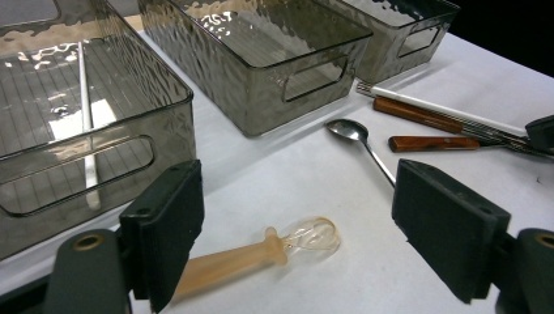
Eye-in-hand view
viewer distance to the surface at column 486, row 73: 17 inches
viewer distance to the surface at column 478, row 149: 12 inches
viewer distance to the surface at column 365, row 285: 8 inches
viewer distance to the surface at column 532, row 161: 12 inches
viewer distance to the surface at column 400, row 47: 13 inches
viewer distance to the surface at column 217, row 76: 11 inches
